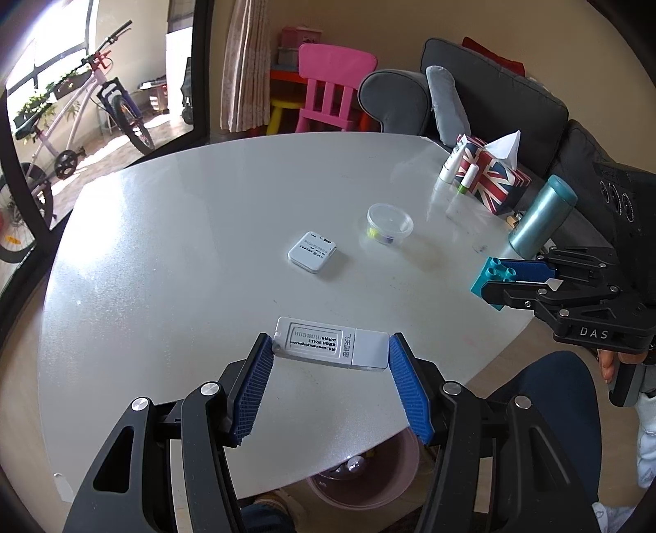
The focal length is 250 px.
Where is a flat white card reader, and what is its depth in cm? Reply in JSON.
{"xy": [313, 252], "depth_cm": 26.9}
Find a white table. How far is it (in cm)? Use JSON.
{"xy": [164, 246], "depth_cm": 25.0}
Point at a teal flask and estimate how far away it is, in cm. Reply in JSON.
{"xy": [541, 215], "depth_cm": 29.9}
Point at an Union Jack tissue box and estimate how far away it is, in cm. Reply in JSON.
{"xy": [494, 176], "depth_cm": 39.2}
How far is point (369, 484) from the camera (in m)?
0.412
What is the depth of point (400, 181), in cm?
41.9
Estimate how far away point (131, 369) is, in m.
0.165
